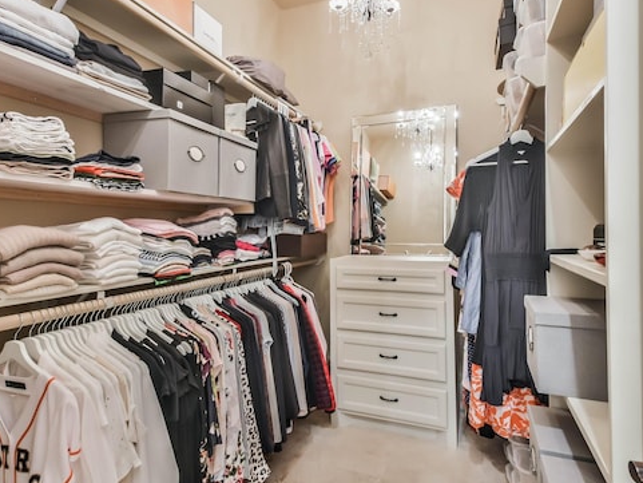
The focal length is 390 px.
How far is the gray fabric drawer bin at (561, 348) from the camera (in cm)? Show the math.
Opposite edges: (566, 298), (566, 397)
Actual size ~ 23.0 cm
Size in the image = 397 - 298 = 99 px
Distance = focal length * actual size / size in the image = 390 * 23.0 / 99 = 90.6 cm
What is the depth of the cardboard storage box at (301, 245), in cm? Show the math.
Opposite edges: (276, 247), (327, 245)
Actual size ~ 33.8 cm
Size in the image = sqrt((327 - 276)**2 + (247 - 245)**2) = 51 px
Distance = focal length * actual size / size in the image = 390 * 33.8 / 51 = 258.5 cm
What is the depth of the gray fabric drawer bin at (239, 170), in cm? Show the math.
Opposite edges: (237, 135), (237, 199)
Actual size ~ 31.5 cm
Size in the image = 199 - 135 = 64 px
Distance = focal length * actual size / size in the image = 390 * 31.5 / 64 = 192.0 cm
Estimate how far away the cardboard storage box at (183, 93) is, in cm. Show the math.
Opposite edges: (144, 82), (214, 107)
Actual size ~ 31.3 cm
Size in the image = sqrt((214 - 144)**2 + (107 - 82)**2) = 74 px
Distance = focal length * actual size / size in the image = 390 * 31.3 / 74 = 165.0 cm
